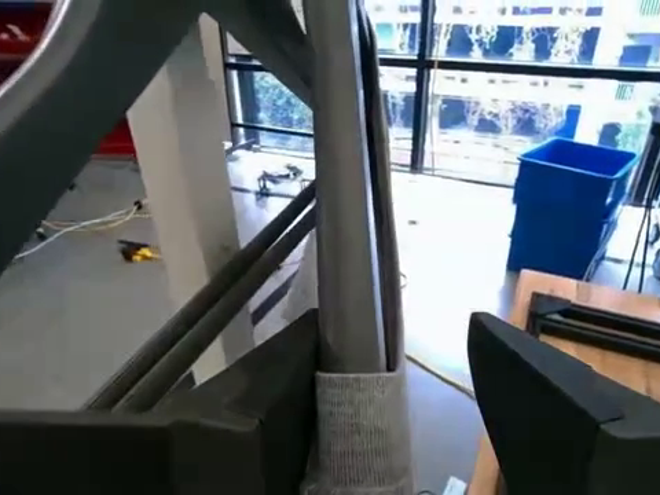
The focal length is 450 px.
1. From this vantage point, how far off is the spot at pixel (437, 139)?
Approximately 325.4 cm.
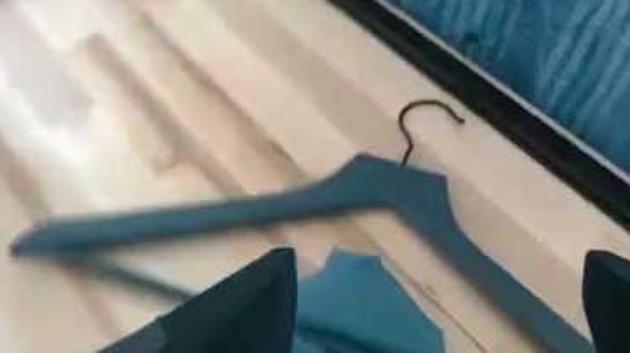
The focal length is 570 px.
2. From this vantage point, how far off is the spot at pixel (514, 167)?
Approximately 42.3 cm.
